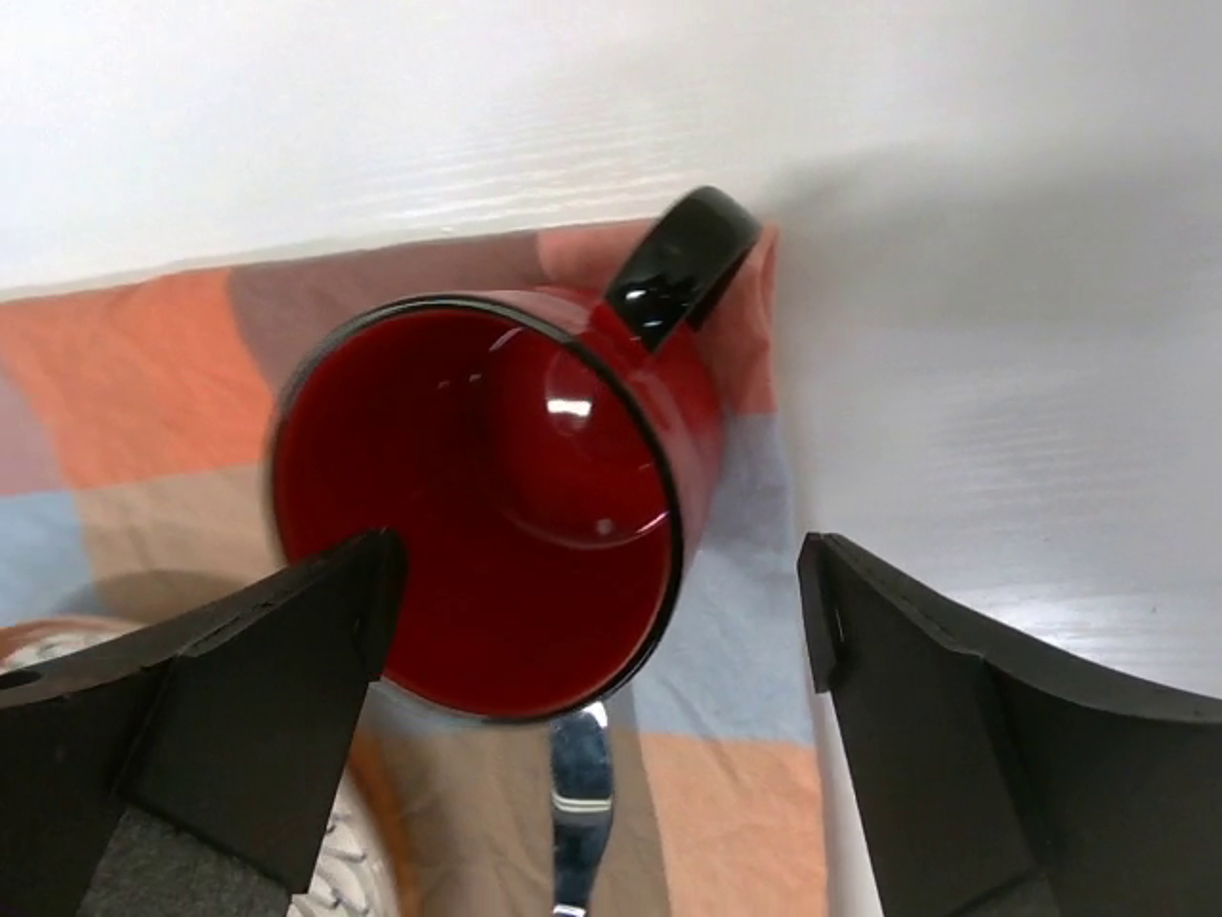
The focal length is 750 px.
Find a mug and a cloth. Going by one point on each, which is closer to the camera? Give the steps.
Mug: pixel (527, 430), depth ≈ 22.2 cm
Cloth: pixel (138, 390), depth ≈ 25.8 cm
Comparison: 22.2 < 25.8
Closer: mug
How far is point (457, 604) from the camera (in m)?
0.18
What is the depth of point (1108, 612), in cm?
20.3
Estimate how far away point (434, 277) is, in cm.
22.2
